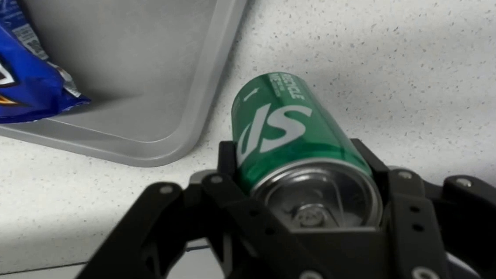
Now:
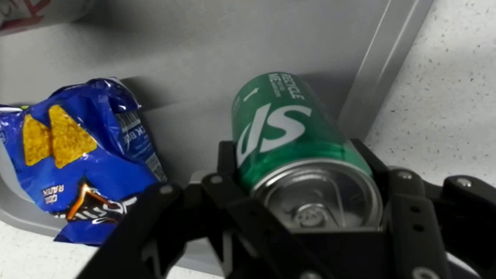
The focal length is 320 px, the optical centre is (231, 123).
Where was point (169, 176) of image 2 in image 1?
[51, 57]
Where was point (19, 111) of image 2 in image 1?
out of view
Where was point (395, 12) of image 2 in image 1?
out of view
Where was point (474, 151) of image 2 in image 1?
[349, 38]
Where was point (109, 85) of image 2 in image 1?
out of view
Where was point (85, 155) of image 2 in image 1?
out of view
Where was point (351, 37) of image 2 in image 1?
out of view
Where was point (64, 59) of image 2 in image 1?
out of view
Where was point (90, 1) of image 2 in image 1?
out of view
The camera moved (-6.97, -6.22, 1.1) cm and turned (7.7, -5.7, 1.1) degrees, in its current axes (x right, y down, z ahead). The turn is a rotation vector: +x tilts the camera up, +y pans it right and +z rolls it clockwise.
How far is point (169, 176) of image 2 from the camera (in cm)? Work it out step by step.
Match in image 1: (51, 57)
Lens distortion: small
Without the rotation = (51, 57) rotated by (-7.7, 5.7, -1.1) degrees = (93, 106)
Parallax in x = 93 - 169 = -76 px
Pixels from centre = 93 - 231 = -138 px
Depth = (focal length × move right - pixels from centre × move ahead) / parallax = (320 × (-6.97) - (-138) × 1.1) / (-76) = (-2230.4 - (-151.8)) / (-76) = -2078.6 / (-76) = 27.3 cm
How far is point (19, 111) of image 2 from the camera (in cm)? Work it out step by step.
Match in image 1: out of view, so can't triangulate
Estimated depth ≈ 23.1 cm
